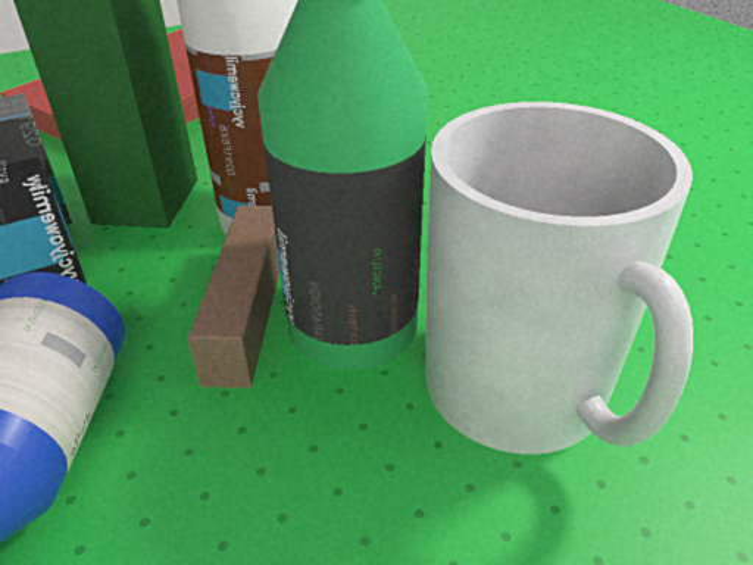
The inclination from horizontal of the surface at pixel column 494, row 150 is 89 degrees.
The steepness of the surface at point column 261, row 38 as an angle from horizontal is 90 degrees.
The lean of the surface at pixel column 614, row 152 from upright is 0 degrees.
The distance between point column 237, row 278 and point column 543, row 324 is 13.9 cm.
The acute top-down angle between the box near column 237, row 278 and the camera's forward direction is 2 degrees.
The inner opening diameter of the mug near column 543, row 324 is 7.2 cm.
